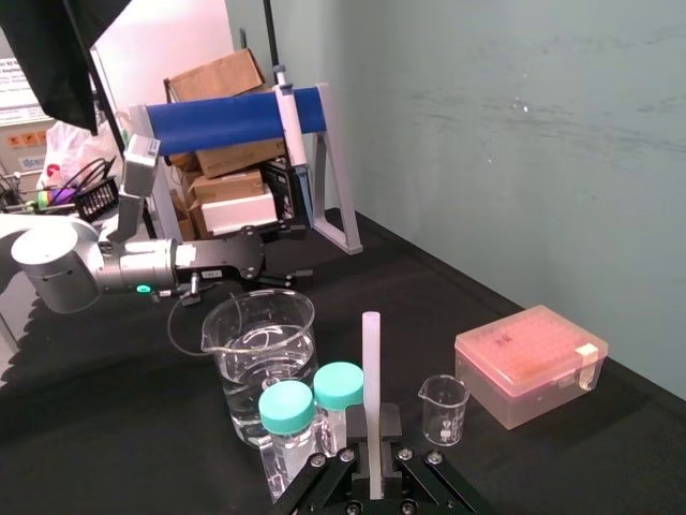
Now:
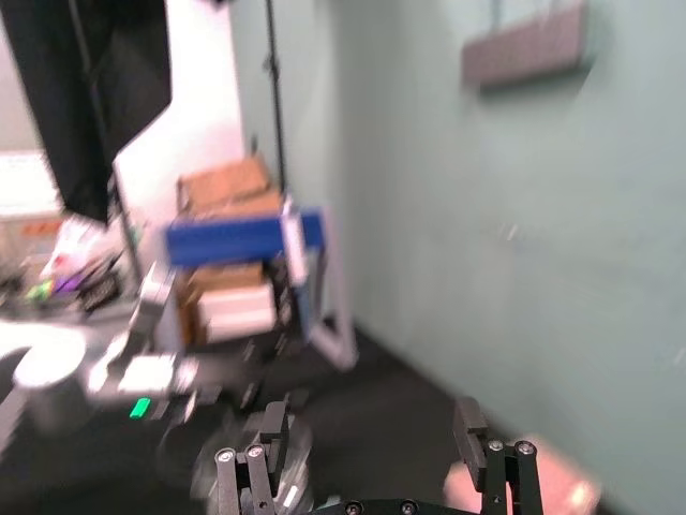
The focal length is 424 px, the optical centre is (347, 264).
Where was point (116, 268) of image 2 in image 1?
[111, 174]
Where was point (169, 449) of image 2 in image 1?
[180, 330]
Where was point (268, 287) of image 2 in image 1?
[268, 193]
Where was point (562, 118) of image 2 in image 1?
out of view
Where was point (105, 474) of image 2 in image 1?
[121, 354]
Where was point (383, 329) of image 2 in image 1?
[388, 225]
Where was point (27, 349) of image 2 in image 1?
[23, 231]
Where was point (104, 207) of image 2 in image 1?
[88, 107]
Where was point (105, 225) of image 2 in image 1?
[93, 128]
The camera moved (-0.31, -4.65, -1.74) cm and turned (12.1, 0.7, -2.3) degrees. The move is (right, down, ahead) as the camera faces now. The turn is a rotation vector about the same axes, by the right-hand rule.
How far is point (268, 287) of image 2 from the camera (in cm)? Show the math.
Same point in image 1: (268, 193)
Lens distortion: small
Corrected for the turn = (268, 193) rotated by (-12.1, -0.7, 2.3) degrees = (265, 280)
Disparity in y = 280 − 287 = -7 px, too small to triangulate
Depth ≈ 198.7 cm
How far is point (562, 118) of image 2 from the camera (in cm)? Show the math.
Same point in image 1: out of view, so can't triangulate
Depth ≈ 72.1 cm
